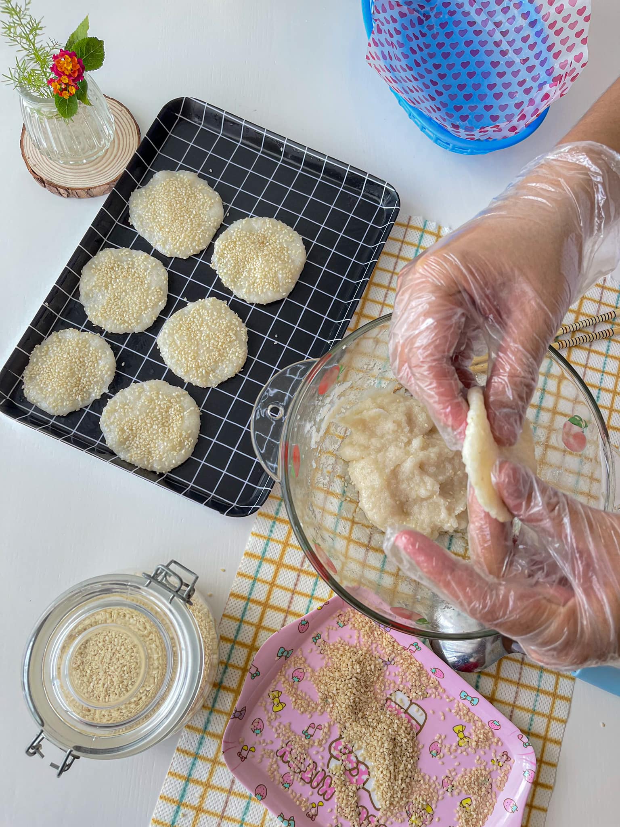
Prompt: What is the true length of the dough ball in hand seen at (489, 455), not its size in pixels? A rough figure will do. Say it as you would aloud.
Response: seventy-seven millimetres

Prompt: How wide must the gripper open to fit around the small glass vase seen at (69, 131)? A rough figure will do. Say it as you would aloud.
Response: sixty-nine millimetres

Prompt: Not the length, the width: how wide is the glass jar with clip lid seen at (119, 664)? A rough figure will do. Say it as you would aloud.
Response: one hundred twenty-one millimetres

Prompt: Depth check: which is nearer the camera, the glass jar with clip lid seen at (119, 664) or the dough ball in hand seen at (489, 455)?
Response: the dough ball in hand

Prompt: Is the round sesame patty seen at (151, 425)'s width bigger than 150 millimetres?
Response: no

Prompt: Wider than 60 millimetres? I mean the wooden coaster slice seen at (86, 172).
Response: yes

